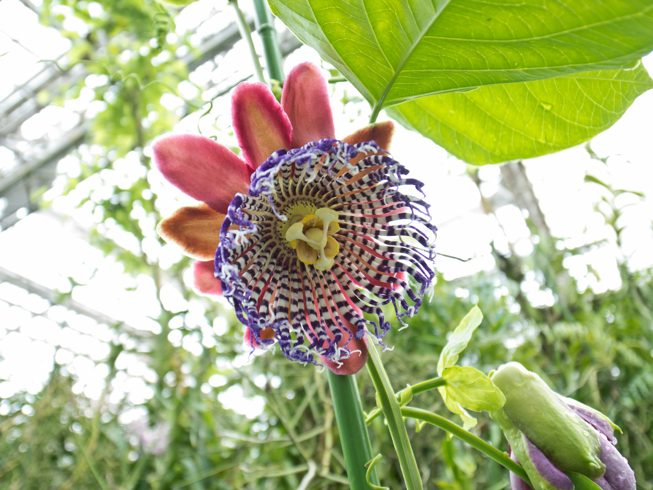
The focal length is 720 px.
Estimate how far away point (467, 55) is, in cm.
23.8
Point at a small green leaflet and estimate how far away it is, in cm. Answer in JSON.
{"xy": [459, 339], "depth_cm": 24.7}
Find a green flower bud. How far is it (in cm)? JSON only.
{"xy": [549, 421], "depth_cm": 23.2}
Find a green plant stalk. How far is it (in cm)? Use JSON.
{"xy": [414, 390], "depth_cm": 24.7}
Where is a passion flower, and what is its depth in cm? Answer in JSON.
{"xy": [302, 222], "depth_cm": 25.2}
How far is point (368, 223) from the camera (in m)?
0.260
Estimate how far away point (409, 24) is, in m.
0.233
